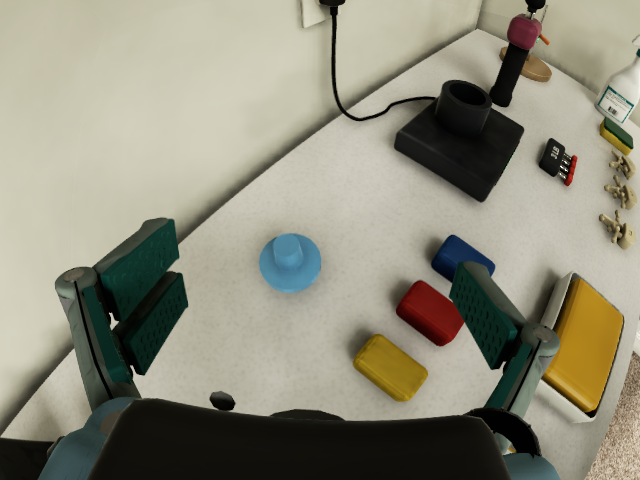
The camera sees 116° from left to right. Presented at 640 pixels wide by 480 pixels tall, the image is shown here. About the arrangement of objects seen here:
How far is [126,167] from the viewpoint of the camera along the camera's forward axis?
11.27 inches

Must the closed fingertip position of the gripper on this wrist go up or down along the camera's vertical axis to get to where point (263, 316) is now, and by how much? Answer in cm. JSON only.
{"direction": "down", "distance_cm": 7.2}

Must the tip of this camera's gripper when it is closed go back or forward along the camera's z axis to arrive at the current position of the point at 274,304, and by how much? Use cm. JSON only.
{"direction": "forward", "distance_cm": 22.1}

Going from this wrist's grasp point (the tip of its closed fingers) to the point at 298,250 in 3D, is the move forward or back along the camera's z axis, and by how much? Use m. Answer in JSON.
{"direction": "forward", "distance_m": 0.180}

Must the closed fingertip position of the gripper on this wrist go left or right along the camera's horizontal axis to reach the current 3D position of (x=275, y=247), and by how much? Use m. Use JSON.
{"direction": "left", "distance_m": 0.043}

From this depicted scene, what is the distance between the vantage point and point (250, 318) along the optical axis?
1.132 ft

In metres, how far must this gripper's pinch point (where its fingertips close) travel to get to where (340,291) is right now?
0.233

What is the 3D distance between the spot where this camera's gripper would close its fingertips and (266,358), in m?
0.228

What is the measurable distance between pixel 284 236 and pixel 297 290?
0.194ft

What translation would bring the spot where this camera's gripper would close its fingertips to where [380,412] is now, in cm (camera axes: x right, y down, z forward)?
(6.3, 16.3, 15.7)

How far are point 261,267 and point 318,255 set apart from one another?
0.206 ft

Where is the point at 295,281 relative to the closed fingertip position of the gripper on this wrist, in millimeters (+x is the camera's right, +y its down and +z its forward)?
(-24, 29, 194)

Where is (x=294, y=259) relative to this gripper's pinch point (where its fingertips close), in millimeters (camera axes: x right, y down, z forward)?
(-24, 5, 182)

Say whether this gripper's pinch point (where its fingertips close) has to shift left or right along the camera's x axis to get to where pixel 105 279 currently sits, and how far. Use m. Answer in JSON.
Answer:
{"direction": "left", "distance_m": 0.063}

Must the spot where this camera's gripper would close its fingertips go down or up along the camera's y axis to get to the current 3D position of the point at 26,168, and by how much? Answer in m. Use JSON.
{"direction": "up", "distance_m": 0.077}

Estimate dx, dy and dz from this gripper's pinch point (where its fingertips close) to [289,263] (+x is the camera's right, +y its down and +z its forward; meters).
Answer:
(-0.029, 0.010, 0.185)

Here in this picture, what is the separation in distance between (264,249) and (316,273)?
65mm

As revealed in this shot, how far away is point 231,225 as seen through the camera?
40.9 centimetres

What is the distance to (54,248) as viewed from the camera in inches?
10.07

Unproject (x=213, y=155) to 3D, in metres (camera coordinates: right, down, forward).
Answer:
(-0.136, -0.108, 0.381)
